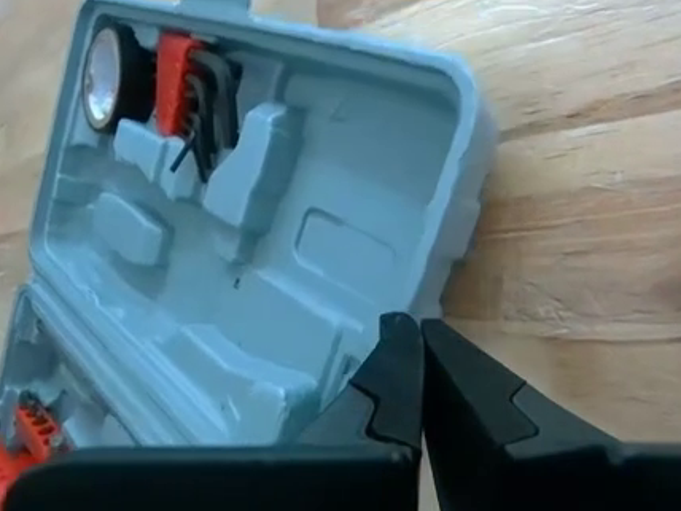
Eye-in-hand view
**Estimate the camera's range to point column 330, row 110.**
about 155 mm

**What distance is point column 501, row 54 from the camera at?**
about 126 mm

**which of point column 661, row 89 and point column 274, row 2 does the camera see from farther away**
point column 274, row 2

